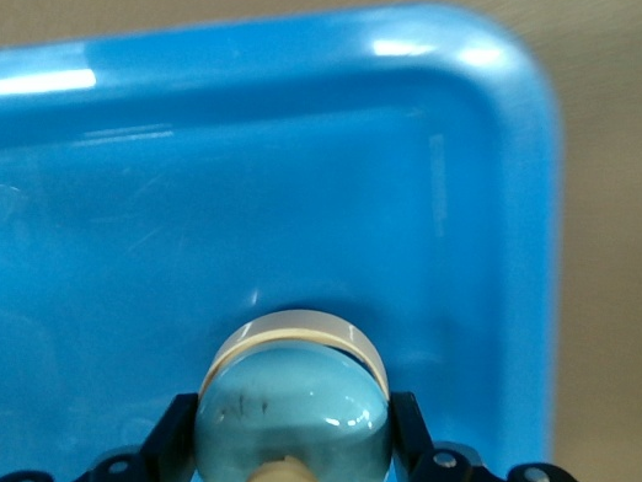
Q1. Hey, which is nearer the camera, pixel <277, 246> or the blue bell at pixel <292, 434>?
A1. The blue bell at pixel <292, 434>

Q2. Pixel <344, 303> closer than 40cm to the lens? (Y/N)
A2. Y

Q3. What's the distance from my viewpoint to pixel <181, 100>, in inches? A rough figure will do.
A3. 5in

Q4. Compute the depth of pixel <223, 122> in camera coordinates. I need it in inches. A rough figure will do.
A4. 6in

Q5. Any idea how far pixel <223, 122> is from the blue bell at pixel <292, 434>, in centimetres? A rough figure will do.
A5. 9cm

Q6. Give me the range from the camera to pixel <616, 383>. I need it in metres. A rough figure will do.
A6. 0.17m

